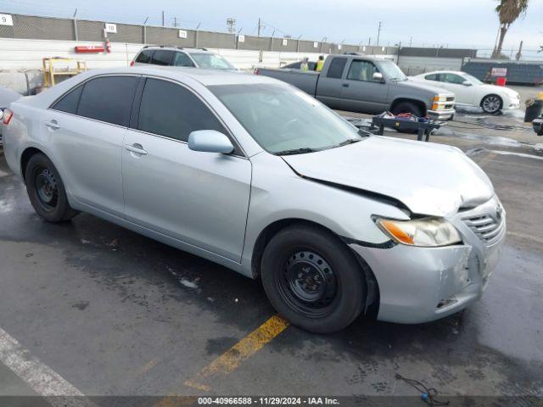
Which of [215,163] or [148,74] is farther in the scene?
[148,74]

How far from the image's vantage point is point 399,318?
2.73 m

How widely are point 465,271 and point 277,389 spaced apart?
1333 mm

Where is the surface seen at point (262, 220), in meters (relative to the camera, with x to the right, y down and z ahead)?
(-0.06, 0.12, 3.01)

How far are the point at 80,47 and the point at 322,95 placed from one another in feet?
34.1

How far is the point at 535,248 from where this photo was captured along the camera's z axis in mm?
4672

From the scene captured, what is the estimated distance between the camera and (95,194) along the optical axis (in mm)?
4082

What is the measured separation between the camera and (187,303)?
3363 millimetres

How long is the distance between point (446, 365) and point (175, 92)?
282 centimetres

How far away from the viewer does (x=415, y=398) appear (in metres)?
2.49

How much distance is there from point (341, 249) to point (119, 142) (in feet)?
7.10

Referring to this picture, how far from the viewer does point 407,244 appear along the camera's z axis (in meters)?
2.56

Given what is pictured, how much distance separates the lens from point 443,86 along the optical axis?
15.8m

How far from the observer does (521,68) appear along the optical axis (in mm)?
29031

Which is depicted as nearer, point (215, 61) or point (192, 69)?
point (192, 69)

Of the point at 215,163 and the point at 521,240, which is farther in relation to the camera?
the point at 521,240

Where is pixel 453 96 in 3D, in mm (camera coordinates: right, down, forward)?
(4888, -2882, 11891)

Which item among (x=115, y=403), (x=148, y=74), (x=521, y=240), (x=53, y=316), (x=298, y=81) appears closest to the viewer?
(x=115, y=403)

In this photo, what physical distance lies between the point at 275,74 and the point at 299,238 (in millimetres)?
10714

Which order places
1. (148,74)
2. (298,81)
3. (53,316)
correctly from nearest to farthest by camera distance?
(53,316)
(148,74)
(298,81)

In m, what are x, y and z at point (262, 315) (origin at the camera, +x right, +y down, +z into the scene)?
(-0.07, 0.82, 3.25)

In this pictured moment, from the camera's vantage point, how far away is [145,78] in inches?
151

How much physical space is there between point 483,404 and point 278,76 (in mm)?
11458
